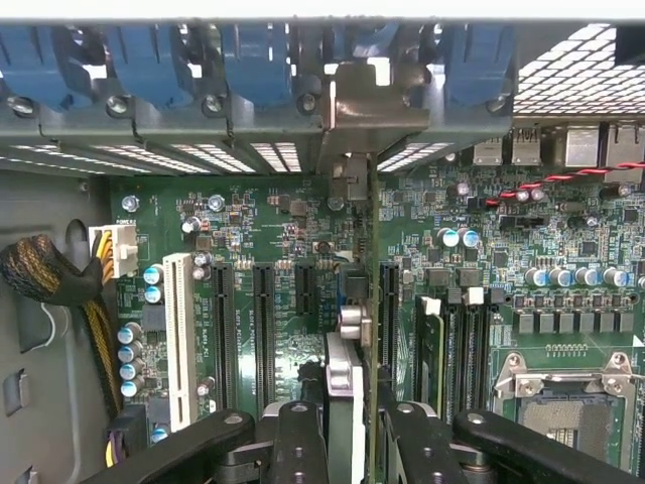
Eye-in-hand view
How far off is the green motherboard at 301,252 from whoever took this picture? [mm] I'd say 197 mm.
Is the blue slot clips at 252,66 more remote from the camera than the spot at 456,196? no
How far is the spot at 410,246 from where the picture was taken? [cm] The camera is 19.8 cm from the spot at 410,246.
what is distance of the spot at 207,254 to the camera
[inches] It's 7.7 in away.
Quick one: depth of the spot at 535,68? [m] About 0.107 m from the camera.
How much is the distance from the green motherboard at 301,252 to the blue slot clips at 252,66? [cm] 13.1 cm or so.
